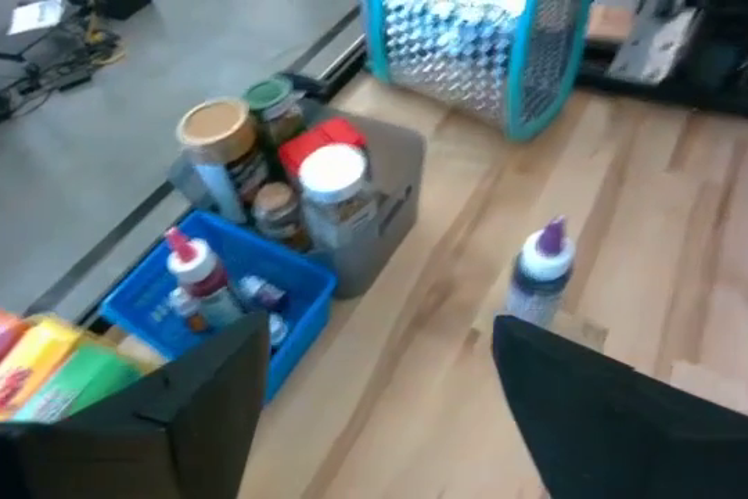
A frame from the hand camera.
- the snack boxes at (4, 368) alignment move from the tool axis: 190 mm to the left; 83 mm down
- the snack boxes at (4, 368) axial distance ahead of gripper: 104 mm
